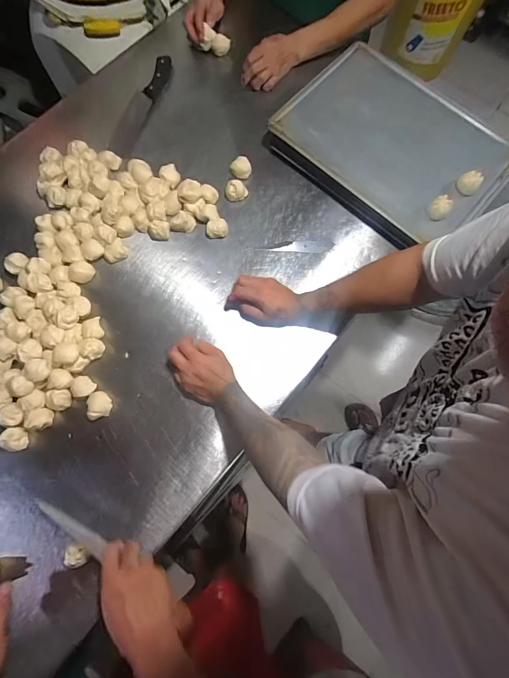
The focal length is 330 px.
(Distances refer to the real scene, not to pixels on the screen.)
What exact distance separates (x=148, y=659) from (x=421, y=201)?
860mm

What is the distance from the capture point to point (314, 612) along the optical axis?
1252 millimetres

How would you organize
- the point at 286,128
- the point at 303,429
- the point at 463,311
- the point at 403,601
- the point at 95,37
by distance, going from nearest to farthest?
the point at 403,601 < the point at 463,311 < the point at 286,128 < the point at 95,37 < the point at 303,429

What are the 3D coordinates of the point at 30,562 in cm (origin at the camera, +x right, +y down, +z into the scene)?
(-38.7, 38.8, 57.5)

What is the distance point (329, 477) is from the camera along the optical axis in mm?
355

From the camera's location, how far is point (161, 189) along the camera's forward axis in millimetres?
716

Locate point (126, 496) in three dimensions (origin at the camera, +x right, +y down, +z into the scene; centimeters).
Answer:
(-23.4, 28.9, 60.9)

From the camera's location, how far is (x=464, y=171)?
2.261 ft

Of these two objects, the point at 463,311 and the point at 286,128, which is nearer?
the point at 463,311

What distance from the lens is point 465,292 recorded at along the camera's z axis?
1.298 feet

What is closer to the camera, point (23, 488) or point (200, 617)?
point (23, 488)

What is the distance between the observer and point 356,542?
26.1 cm

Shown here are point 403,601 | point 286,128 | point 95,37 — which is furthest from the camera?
point 95,37

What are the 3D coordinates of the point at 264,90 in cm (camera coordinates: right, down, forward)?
(2.3, -59.6, 79.5)

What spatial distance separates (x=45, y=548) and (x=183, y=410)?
330mm

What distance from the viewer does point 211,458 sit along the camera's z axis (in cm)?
61.9

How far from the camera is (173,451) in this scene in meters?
0.623

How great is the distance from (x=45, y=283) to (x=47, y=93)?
1.501 meters

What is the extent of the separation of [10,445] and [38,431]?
45mm

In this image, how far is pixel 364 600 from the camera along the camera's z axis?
0.223 m

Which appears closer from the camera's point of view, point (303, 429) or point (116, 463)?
point (116, 463)

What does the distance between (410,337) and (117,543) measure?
4.272 feet

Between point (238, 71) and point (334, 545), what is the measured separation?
3.483ft
